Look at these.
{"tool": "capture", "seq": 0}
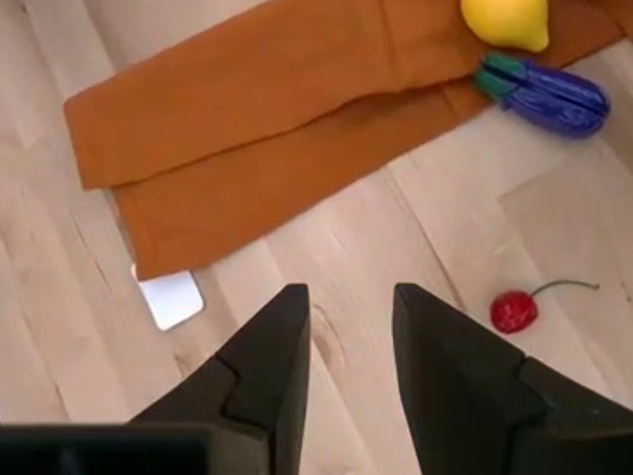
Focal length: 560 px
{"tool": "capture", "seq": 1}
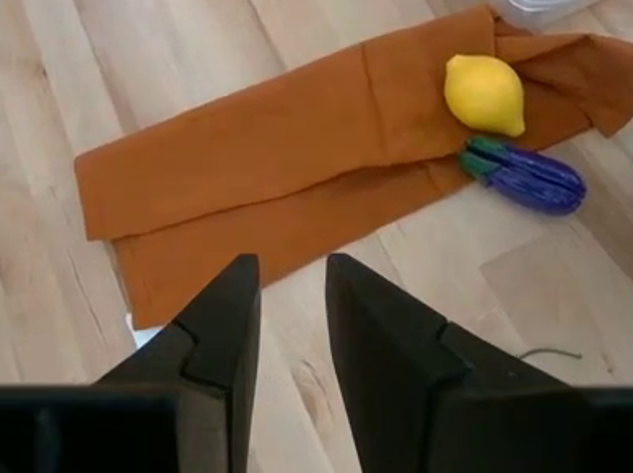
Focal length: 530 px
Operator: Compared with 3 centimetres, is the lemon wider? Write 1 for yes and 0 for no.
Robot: 1
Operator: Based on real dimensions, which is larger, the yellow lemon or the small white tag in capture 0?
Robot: The yellow lemon.
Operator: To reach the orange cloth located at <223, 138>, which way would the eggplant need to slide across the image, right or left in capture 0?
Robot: Left.
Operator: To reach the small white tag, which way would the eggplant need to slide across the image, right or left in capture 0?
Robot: Left.
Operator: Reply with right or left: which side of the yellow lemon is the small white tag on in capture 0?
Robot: Left.
